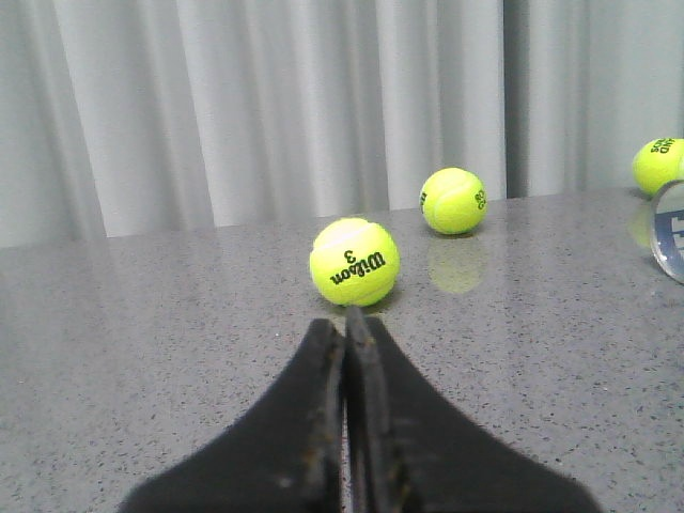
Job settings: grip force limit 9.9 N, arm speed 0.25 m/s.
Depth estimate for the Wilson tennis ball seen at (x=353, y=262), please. Its depth is about 370 mm.
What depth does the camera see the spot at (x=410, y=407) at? That's 79 mm.
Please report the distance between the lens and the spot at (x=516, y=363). It's about 306 mm away.
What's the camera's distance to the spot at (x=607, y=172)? Around 672 mm.
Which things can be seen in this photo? There are three tennis balls, a partly visible round silvery object, a speckled countertop, a pale ribbed backdrop and dark gripper fingers.
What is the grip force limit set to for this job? The grip force limit is set to 9.9 N.
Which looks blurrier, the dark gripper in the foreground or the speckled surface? The dark gripper
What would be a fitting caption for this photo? A gripper faces bright yellow-green balls scattered on a speckled grey surface.
